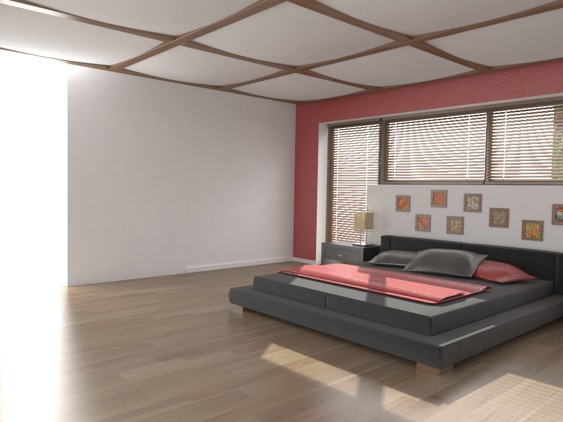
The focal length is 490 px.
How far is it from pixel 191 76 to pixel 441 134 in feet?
9.91

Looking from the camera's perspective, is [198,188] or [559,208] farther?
[198,188]

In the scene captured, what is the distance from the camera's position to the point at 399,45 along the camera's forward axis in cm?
418

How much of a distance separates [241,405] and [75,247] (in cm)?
364

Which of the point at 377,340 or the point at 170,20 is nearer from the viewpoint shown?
the point at 377,340

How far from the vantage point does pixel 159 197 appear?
608 centimetres

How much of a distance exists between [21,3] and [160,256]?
11.3 ft

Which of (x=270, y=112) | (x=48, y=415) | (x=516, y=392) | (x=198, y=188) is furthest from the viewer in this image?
(x=270, y=112)

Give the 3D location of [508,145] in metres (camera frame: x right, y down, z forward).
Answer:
(2.46, -0.71, 5.28)

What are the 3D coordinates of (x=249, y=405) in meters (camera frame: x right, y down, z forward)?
(-0.17, 1.00, 2.51)

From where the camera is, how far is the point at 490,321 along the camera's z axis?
11.5 feet

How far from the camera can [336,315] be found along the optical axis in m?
3.63

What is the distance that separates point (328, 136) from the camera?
23.8 ft

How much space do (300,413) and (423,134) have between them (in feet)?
14.7

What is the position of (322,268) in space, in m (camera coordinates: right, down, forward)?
(0.39, 0.56, 4.67)

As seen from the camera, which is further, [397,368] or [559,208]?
[559,208]

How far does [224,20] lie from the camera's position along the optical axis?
3612mm

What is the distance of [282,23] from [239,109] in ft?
10.6

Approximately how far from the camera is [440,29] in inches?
148

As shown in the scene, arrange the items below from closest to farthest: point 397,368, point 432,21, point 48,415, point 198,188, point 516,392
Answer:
point 48,415 < point 516,392 < point 397,368 < point 432,21 < point 198,188

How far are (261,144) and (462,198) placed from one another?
298 cm

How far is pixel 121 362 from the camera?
3081 millimetres

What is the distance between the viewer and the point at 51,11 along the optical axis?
11.5 feet
